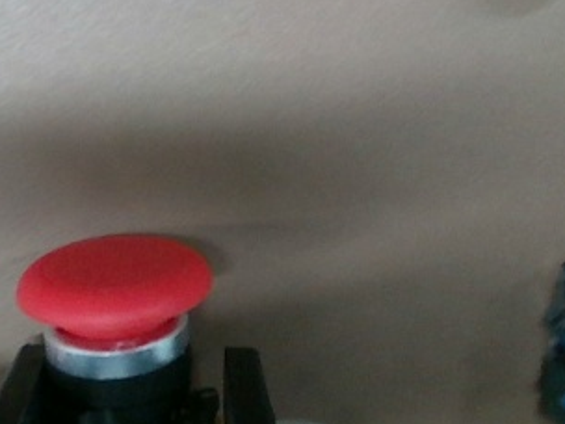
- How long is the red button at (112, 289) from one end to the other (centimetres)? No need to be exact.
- Probably 4 centimetres.
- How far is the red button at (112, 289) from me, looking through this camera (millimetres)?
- The red button at (112, 289) sits about 135 millimetres away.
